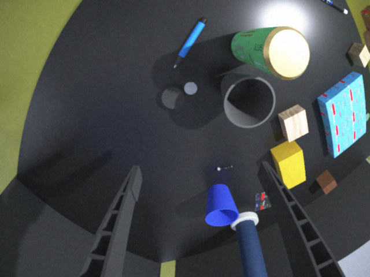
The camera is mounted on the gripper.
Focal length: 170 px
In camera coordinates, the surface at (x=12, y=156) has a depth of 1309 mm.
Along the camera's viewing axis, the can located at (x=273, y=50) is 123 mm out.
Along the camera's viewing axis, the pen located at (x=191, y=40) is 227 mm out.
